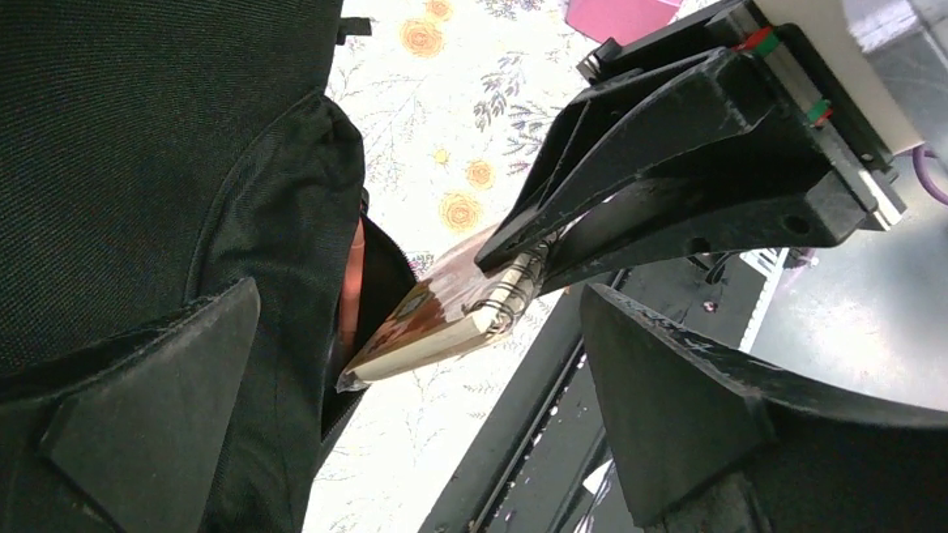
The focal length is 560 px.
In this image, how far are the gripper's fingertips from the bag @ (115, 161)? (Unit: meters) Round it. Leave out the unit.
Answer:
0.09
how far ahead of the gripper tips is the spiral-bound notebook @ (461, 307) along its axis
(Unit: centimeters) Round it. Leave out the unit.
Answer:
3
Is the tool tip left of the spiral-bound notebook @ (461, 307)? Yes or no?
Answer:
yes
